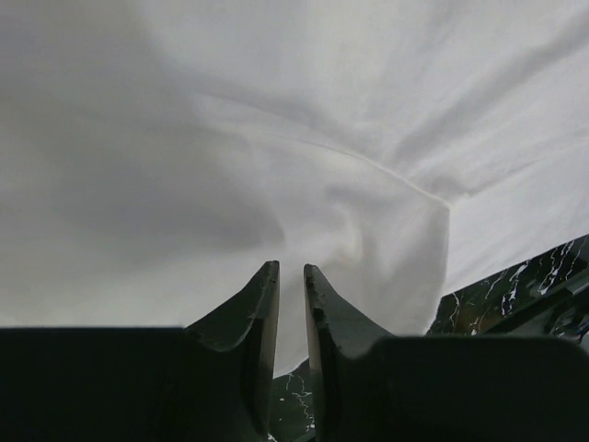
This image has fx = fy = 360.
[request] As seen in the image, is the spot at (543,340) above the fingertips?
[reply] No.
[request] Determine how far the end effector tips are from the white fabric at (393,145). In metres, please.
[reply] It's 0.079 m.
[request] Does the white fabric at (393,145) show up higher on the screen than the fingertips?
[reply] Yes.
